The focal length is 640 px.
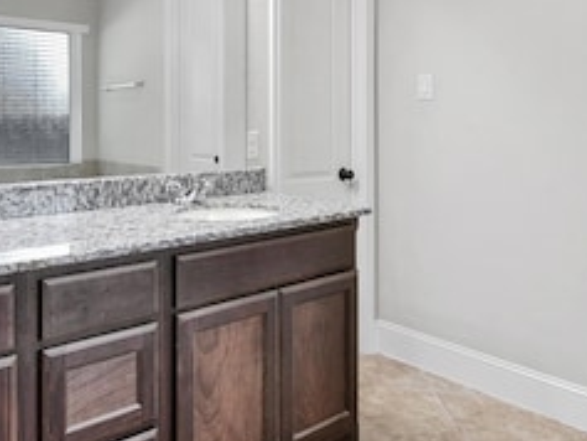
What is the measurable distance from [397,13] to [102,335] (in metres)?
2.17

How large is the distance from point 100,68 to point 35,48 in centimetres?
24

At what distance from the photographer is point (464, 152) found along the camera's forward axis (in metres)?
2.91

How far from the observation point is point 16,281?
1.33m

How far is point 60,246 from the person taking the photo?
4.77 feet

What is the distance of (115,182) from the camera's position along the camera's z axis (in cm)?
211

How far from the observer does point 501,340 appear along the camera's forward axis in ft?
9.56

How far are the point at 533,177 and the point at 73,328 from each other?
195 cm

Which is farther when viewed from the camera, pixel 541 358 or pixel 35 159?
pixel 541 358

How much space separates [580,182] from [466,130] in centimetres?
49

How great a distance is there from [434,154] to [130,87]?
1480 mm

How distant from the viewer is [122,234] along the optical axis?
1.66 m

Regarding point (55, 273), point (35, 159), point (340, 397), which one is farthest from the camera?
point (340, 397)

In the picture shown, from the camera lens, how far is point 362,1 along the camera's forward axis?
3042mm

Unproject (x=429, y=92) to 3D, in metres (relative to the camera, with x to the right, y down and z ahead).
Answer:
(0.58, -0.59, 2.97)

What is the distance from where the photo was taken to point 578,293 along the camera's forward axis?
105 inches

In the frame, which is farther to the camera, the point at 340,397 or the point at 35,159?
the point at 340,397

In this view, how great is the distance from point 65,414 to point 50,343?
171 mm

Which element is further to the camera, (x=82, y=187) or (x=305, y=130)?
(x=305, y=130)

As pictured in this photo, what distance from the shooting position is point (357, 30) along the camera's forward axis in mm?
3072

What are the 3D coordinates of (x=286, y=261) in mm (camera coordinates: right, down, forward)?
(-41, 110, 1986)

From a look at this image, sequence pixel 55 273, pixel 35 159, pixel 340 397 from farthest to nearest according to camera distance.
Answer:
pixel 340 397, pixel 35 159, pixel 55 273

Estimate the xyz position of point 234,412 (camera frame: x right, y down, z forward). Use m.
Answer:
(-0.19, 0.52, 1.89)
